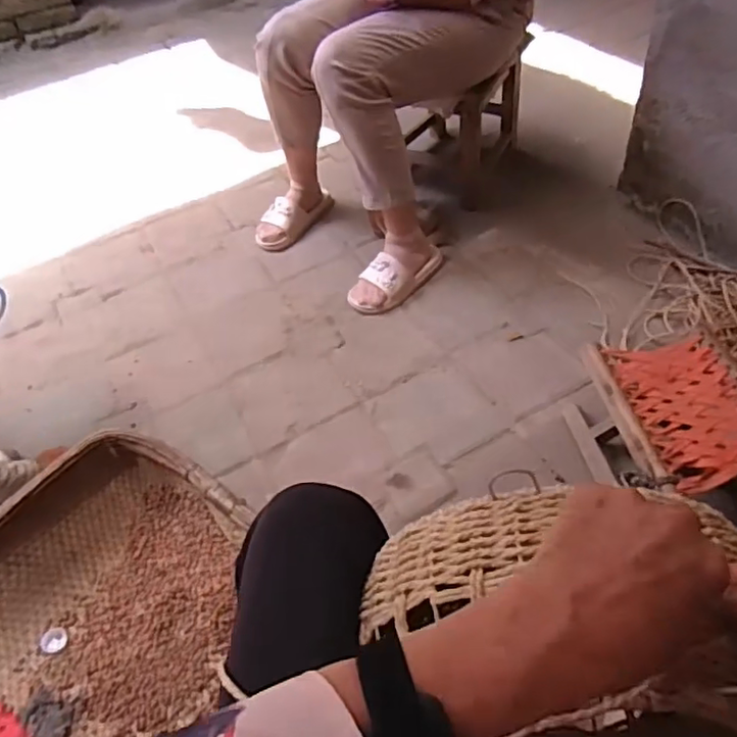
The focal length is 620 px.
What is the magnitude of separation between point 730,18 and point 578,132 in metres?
0.87

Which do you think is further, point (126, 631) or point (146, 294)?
point (146, 294)

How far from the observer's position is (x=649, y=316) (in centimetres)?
129.4

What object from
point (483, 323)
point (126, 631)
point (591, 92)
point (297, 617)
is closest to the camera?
point (297, 617)

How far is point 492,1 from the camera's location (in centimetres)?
120.6

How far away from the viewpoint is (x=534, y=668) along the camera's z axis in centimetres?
26.4

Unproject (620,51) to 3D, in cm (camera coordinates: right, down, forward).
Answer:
(92.9, -117.2, 221.9)

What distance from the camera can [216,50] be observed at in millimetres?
2587

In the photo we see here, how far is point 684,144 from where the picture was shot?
1.32 meters

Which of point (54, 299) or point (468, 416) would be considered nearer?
point (468, 416)

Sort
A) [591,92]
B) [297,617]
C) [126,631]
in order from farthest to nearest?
[591,92] → [126,631] → [297,617]

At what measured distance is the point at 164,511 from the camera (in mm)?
1047

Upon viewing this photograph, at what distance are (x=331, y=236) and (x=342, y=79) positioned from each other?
497 mm

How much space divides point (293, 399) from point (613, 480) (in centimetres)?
62.2

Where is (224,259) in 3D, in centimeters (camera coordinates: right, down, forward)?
(-36.3, -27.6, 156.7)

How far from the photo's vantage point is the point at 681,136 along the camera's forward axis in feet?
4.31

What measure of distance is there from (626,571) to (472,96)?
1319mm

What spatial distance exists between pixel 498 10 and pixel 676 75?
391mm

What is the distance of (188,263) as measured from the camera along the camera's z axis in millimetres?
1567

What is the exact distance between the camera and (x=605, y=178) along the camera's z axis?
1916 mm

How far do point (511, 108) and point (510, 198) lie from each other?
24.4cm

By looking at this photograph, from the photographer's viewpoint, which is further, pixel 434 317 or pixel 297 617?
pixel 434 317

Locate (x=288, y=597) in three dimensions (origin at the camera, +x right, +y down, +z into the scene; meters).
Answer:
(-0.065, 0.185, 0.519)
